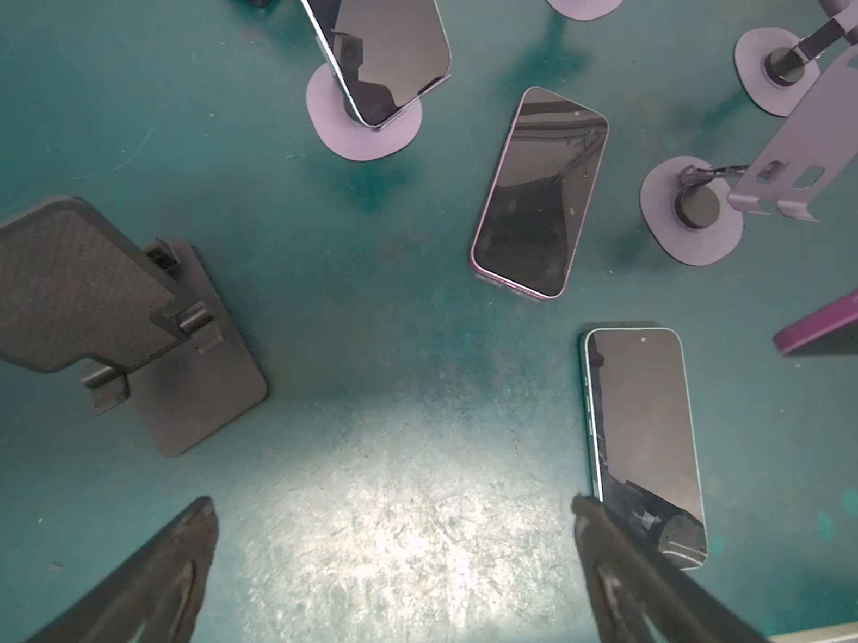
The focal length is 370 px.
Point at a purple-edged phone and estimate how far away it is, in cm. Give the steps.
Position in the image: (532, 218)
Opposite edges: (511, 288), (571, 101)
Apparent size = √((571 - 511)² + (288 - 101)²) = 196 px
Real size ≈ 15.0 cm
Distance from the camera = focal length · real size / apparent size = 370 · 15.0 / 196 = 28.3 cm
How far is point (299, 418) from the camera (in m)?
0.234
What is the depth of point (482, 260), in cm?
25.9
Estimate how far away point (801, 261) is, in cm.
29.2
